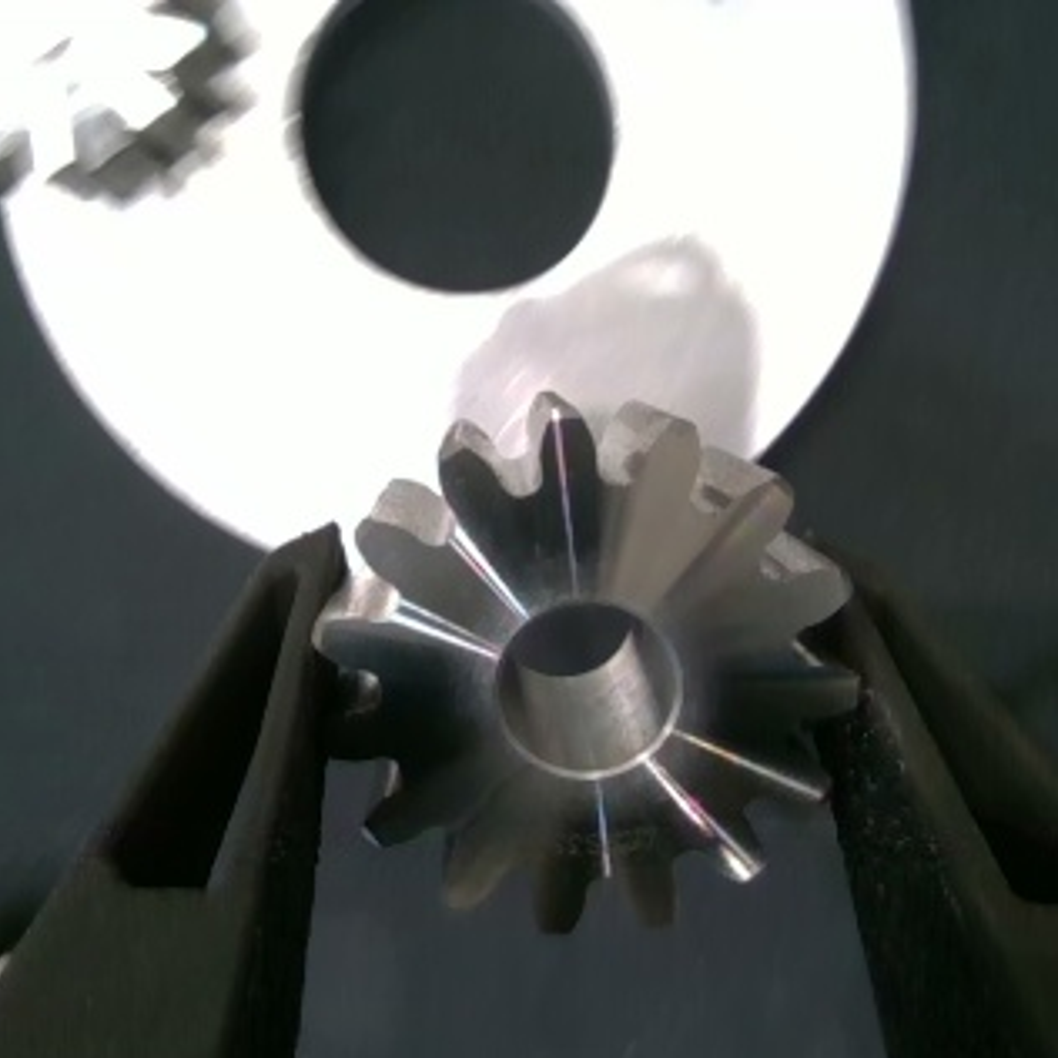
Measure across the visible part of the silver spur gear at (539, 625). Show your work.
Real size ≈ 4.4 cm
Edges: (384, 492), (747, 804)
Size in pixels = √((747 - 384)² + (804 - 492)²) = 479 px
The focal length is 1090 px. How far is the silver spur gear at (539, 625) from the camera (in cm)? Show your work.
Distance from the camera = focal length × real size / size in pixels = 1090 × 4.4 / 479 = 10.0 cm
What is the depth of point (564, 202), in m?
0.172
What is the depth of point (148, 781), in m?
0.083
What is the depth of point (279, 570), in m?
0.107
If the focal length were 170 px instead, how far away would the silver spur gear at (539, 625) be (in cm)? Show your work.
Distance from the camera = focal length × real size / size in pixels = 170 × 4.4 / 479 = 1.6 cm
